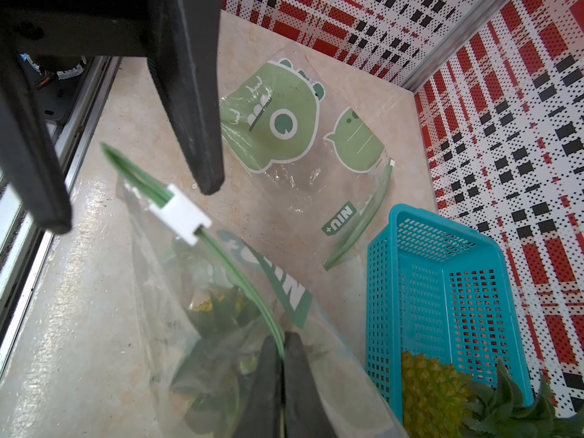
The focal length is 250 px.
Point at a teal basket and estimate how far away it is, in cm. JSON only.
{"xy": [441, 312], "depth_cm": 50.2}
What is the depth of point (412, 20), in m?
0.60
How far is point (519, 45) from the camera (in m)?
0.50
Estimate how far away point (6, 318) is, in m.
0.28
